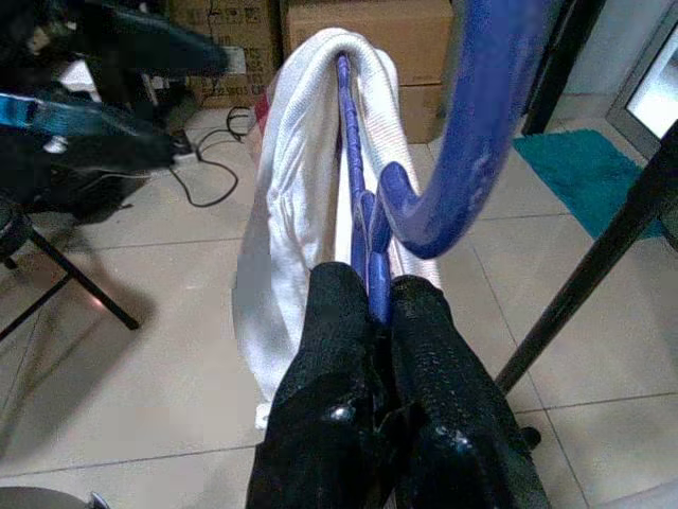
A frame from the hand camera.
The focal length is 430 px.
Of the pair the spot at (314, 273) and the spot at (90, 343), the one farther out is the spot at (90, 343).
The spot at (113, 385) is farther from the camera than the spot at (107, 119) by 75.1 cm.
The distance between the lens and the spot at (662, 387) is 85.9 cm.
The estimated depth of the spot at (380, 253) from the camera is 8.9 cm.
